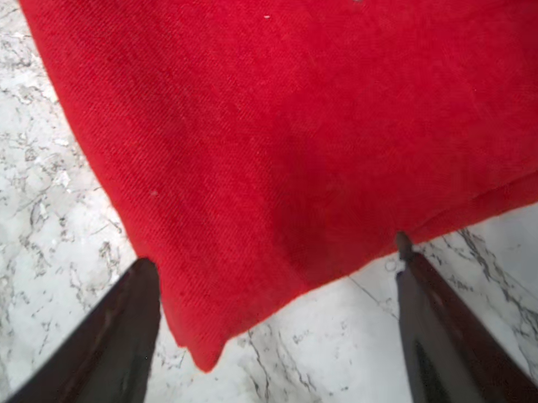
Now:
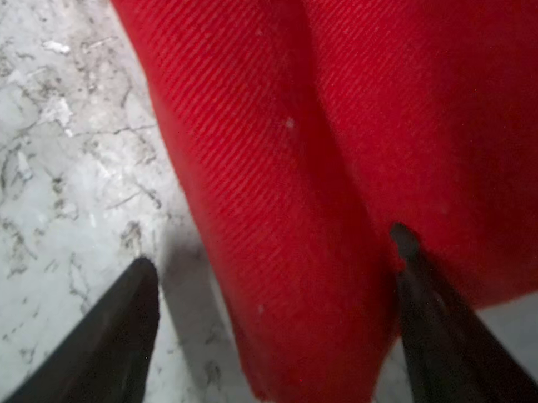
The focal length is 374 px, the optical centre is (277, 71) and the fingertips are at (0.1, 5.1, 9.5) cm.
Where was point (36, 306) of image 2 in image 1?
[51, 295]
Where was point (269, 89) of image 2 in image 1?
[163, 167]
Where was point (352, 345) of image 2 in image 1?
[222, 314]
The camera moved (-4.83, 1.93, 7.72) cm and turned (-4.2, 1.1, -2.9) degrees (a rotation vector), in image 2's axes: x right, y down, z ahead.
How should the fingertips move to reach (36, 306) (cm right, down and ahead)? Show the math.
Same point in image 1: (51, 295)
Lens distortion: small, but non-square pixels can throw off triangulation
Estimated depth ≈ 10.2 cm
Right of the camera ≈ -6.6 cm
Down from the camera ≈ 6.0 cm
From the fingertips = (right, down, depth) − fingertips = (-6.6, 6.0, 10.2) − (0.1, 5.1, 9.5) = (-6.7, 0.9, 0.7) cm
Between the fingers? no
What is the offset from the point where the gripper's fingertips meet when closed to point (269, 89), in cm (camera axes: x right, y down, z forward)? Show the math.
Same point in image 1: (163, 167)
Lens distortion: small
Without the rotation = (163, 167) rotated by (4.2, -1.1, 2.9) degrees = (153, 133)
Disparity in x = 153 − 269 = -116 px
Pixels from centre = 153 − 277 = -124 px
Depth = (focal length × move right − pixels from centre × move ahead) ÷ disparity = (374 × (-4.83) − (-124) × 7.72) ÷ (-116) = (-1806.42 − (-957.28)) ÷ (-116) = -849.14 ÷ (-116) = 7.3 cm
Right of the camera = (x − centre x) × depth ÷ focal length = (269 − 277) × 7.3 ÷ 374 = -0.2 cm
Down from the camera = (y − centre y) × depth ÷ focal length = (89 − 71) × 7.3 ÷ 374 = 0.4 cm
From the fingertips = (right, down, depth) − fingertips = (-0.2, 0.4, 7.3) − (0.1, 5.1, 9.5) = (-0.3, -4.7, -2.2) cm
Between the fingers? no
